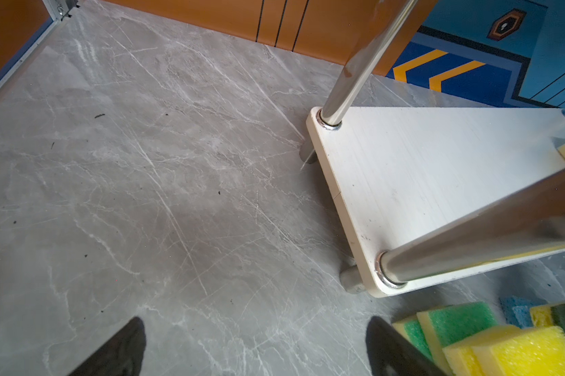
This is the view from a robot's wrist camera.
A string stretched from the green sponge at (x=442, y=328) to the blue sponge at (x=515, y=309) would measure 13 centimetres.
